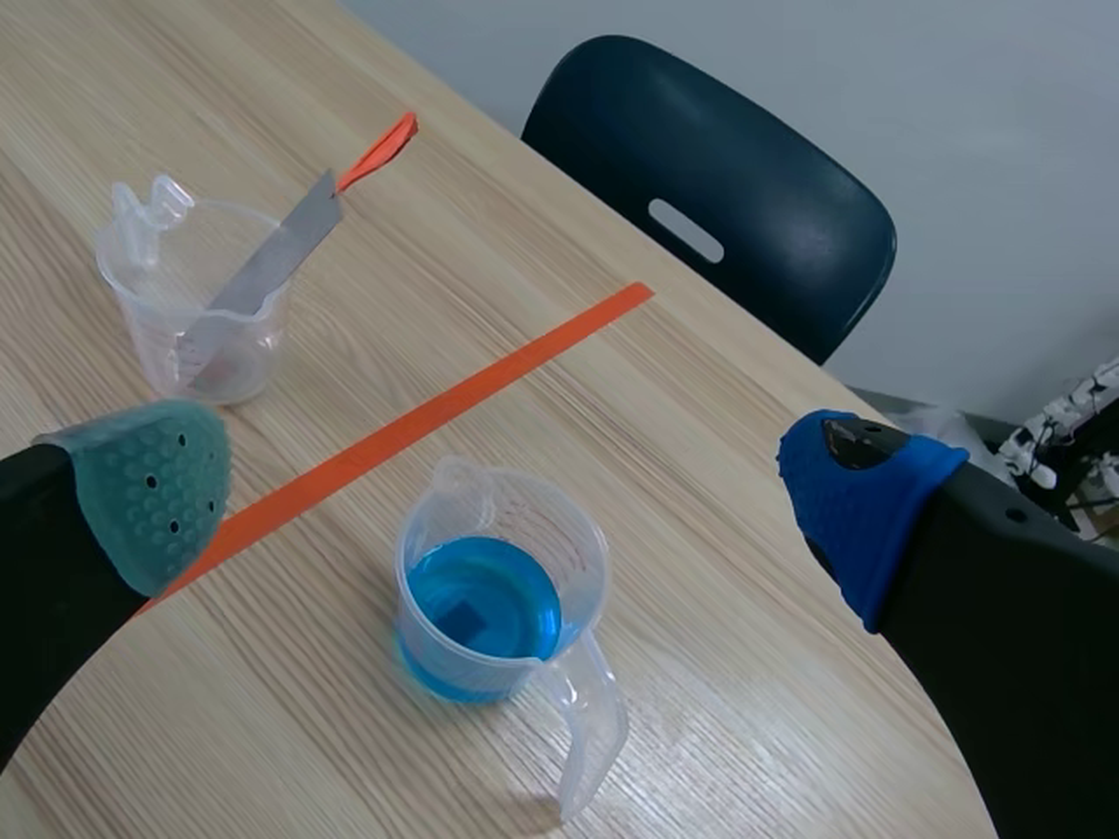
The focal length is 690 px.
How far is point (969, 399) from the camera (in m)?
1.70
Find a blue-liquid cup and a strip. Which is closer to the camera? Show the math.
Blue-liquid cup: pixel (476, 507), depth ~ 33.0 cm
Strip: pixel (317, 485), depth ~ 38.5 cm
Comparison: 33.0 < 38.5
Closer to the camera: blue-liquid cup
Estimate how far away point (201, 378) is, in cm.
36.6
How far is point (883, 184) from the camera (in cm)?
126.8
